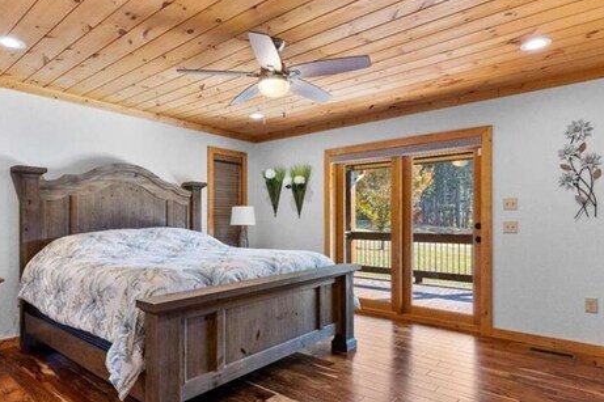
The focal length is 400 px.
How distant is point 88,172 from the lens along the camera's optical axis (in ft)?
12.6

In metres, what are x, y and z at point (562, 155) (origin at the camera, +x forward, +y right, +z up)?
(3.70, 2.24, 0.39)

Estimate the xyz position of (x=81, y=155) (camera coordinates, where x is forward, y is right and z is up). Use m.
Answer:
(3.89, -2.21, 0.46)

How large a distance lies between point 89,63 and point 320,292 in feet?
8.40

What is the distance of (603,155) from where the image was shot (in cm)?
352

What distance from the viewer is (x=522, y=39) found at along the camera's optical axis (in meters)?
2.91

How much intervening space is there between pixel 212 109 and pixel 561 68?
10.6ft

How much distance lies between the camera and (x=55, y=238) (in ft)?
11.6

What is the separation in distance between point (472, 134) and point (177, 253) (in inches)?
121

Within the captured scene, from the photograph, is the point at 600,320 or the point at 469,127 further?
the point at 469,127

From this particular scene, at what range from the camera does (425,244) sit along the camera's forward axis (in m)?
4.64

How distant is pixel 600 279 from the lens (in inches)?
138

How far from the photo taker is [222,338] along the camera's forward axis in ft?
7.65

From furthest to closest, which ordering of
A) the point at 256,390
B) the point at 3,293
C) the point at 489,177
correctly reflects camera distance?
the point at 489,177, the point at 3,293, the point at 256,390

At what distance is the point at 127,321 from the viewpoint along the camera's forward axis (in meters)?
2.06

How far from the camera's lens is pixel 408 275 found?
184 inches

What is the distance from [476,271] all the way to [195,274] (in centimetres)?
301

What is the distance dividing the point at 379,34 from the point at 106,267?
92.6 inches

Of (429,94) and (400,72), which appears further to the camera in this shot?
(429,94)

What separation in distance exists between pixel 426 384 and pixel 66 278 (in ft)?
8.59

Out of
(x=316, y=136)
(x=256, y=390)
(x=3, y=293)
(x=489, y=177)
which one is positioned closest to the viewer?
(x=256, y=390)

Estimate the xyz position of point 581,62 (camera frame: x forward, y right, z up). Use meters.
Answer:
(3.39, 2.17, 1.08)

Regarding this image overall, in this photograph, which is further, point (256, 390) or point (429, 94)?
point (429, 94)
